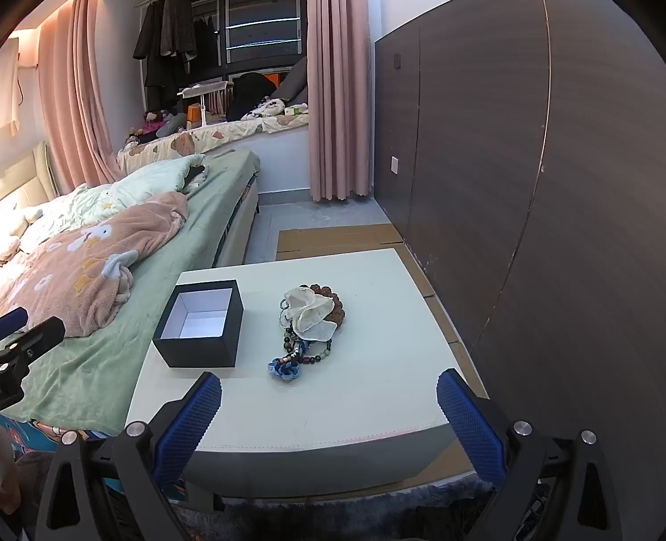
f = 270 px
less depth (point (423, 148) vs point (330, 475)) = point (330, 475)
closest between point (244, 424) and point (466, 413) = point (466, 413)
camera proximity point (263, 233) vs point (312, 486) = point (312, 486)
